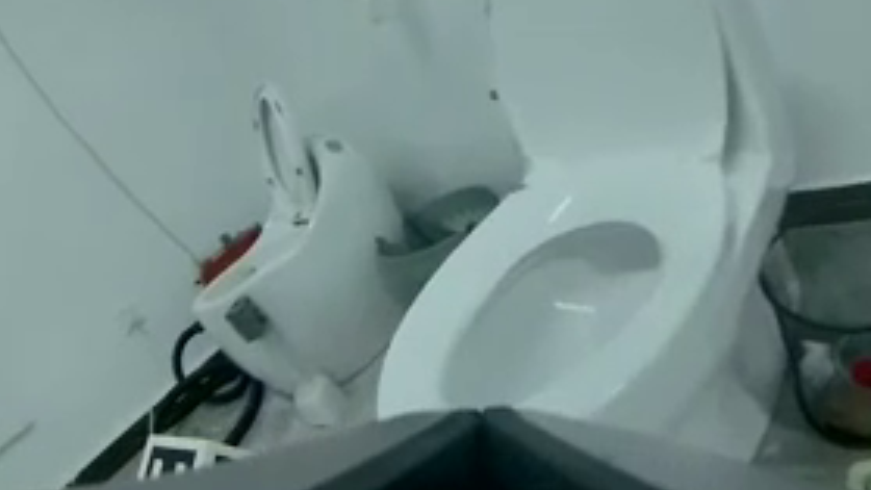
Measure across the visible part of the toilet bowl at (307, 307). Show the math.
True size ~ 69.3 cm
Opposite edges: (274, 385), (346, 145)
Apparent size = sqrt((346 - 274)**2 + (385 - 145)**2) = 251 px
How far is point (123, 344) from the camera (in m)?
1.446
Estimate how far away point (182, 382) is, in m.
1.467
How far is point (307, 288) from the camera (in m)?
1.160
